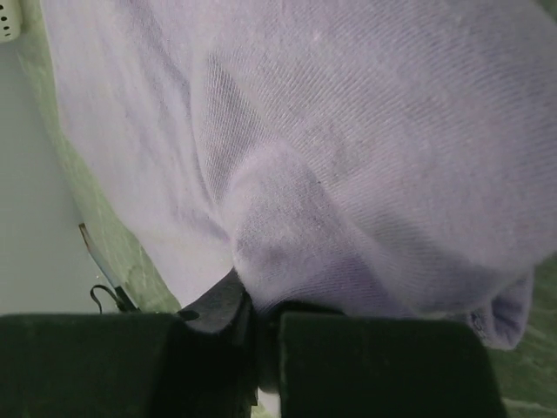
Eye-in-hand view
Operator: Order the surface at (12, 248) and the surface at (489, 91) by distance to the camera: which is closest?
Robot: the surface at (489, 91)
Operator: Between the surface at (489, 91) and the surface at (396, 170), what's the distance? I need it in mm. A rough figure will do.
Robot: 24 mm
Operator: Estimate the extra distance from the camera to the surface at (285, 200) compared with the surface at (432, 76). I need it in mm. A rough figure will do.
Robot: 28 mm
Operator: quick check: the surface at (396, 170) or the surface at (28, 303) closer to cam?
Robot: the surface at (396, 170)
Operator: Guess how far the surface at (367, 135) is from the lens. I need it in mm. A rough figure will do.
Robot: 81 mm
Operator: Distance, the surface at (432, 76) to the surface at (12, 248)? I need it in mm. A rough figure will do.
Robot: 813 mm
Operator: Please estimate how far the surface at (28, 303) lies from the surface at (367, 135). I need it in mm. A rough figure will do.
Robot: 895 mm
